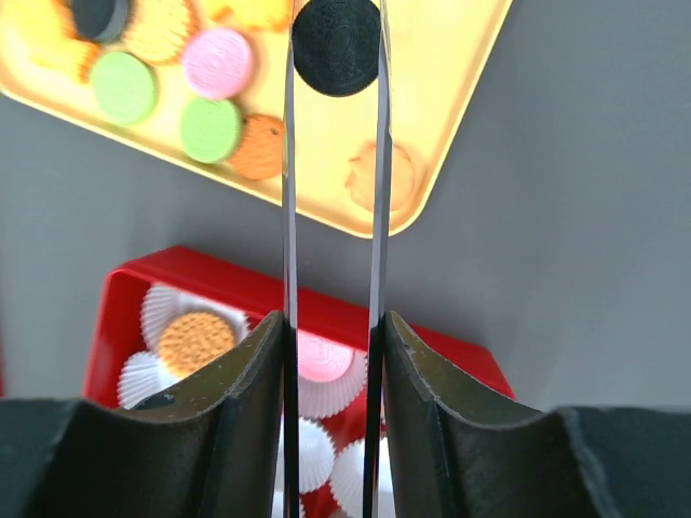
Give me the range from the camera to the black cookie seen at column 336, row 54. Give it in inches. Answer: 4.9 inches
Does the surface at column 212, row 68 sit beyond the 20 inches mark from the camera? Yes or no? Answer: no
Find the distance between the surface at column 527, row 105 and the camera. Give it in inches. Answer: 10.1 inches
